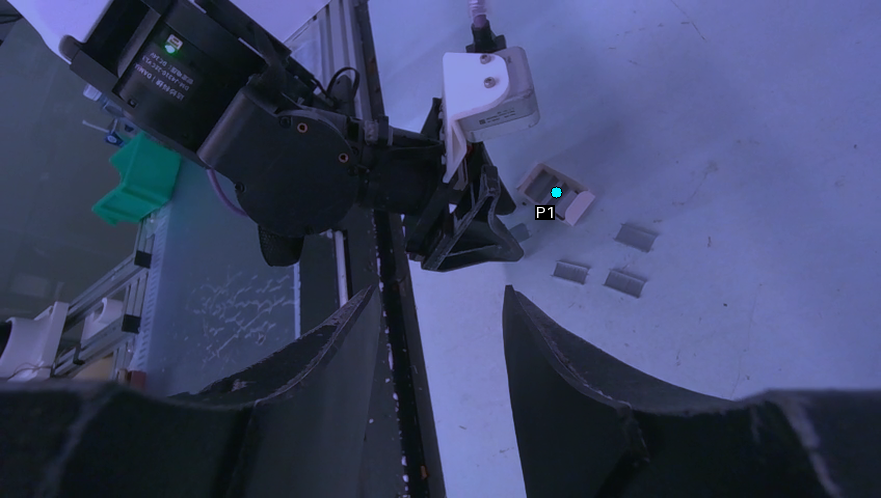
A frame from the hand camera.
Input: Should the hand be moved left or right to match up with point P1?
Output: Right
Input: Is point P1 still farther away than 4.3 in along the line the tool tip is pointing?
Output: Yes
